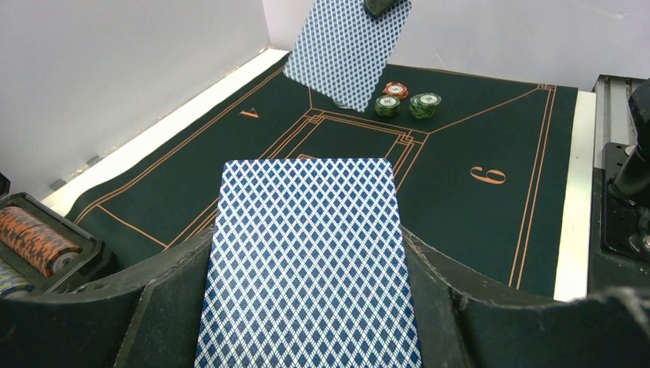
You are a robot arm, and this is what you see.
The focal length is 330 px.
measured depth of pixel (201, 188): 485 mm
pixel (28, 92) range from camera: 488 mm
camera range to pixel (41, 71): 493 mm
